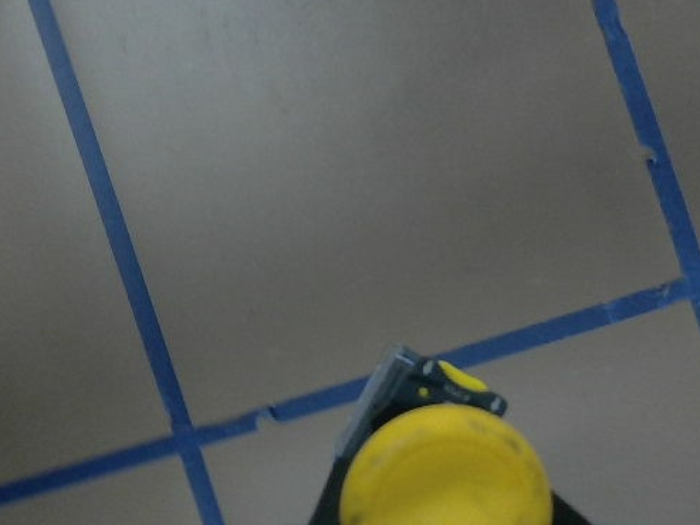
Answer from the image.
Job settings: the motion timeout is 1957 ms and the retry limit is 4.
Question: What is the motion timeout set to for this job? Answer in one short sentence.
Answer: The motion timeout is set to 1957 ms.

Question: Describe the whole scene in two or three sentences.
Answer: A plain greyish surface is marked with blue lines that cross to form a grid. At the bottom of the view is a rounded yellow object, with a dark and grey piece that has yellow details just behind it.

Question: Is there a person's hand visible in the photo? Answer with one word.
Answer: No

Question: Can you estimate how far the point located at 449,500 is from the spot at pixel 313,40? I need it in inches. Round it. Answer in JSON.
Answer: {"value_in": 9}

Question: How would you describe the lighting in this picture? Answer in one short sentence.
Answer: The lighting is rather dim.

